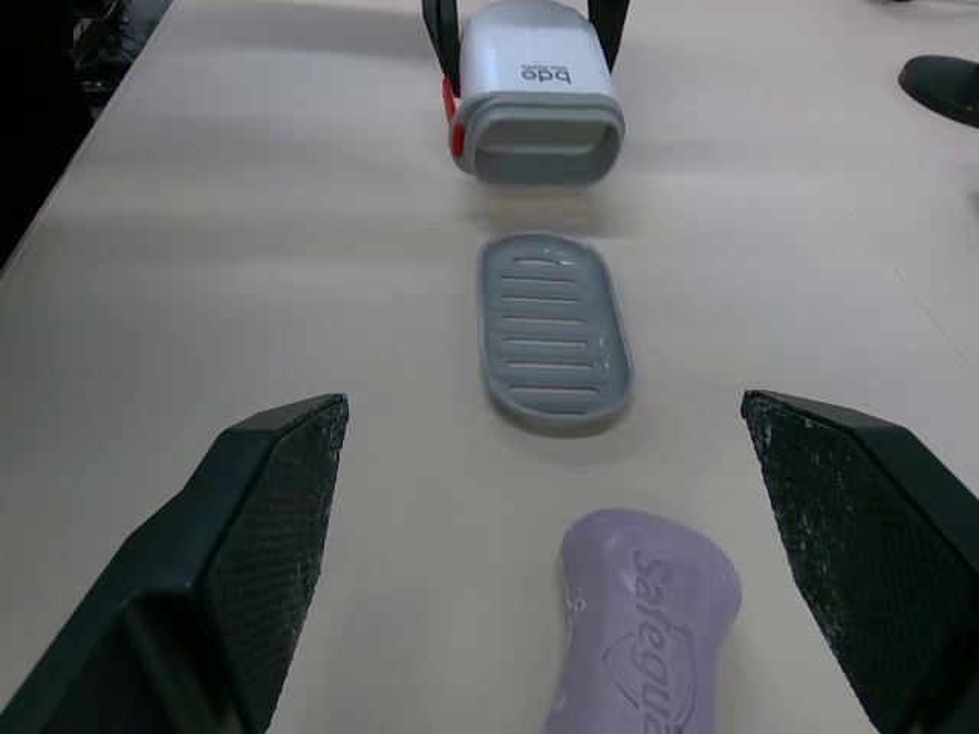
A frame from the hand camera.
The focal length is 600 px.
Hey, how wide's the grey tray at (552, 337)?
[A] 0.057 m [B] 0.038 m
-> [A]
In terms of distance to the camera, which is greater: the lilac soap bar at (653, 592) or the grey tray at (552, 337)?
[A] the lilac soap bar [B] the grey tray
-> [B]
